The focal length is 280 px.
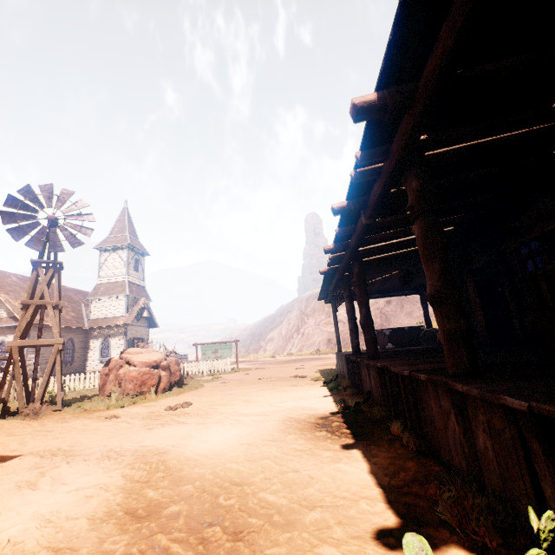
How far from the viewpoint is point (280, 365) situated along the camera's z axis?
22.8m

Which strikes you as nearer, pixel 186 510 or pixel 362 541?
pixel 362 541

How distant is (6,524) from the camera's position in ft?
9.05

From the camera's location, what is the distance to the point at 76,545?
7.64 ft

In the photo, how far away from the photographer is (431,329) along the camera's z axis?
10.1 m

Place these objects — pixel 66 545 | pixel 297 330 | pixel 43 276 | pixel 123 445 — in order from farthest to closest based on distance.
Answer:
1. pixel 297 330
2. pixel 43 276
3. pixel 123 445
4. pixel 66 545

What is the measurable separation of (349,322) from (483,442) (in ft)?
23.0

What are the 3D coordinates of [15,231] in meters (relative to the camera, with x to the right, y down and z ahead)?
(-9.33, -1.65, 9.87)

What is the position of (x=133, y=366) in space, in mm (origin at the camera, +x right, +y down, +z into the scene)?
(-5967, 3674, 11469)

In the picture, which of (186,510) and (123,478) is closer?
(186,510)

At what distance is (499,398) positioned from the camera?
1988 millimetres

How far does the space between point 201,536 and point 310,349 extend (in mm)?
43139

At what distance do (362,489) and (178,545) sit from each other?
5.63 feet

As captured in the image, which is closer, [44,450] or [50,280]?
[44,450]

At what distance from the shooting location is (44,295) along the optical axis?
10.0 metres

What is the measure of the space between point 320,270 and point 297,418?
13.7ft

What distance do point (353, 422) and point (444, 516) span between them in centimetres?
302

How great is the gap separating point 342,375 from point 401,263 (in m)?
5.08

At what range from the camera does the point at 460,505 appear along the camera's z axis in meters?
2.29

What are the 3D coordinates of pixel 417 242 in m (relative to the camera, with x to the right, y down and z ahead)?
(1.65, -0.41, 3.27)

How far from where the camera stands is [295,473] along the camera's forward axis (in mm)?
3240

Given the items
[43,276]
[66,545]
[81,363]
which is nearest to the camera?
[66,545]

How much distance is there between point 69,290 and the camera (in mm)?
31078
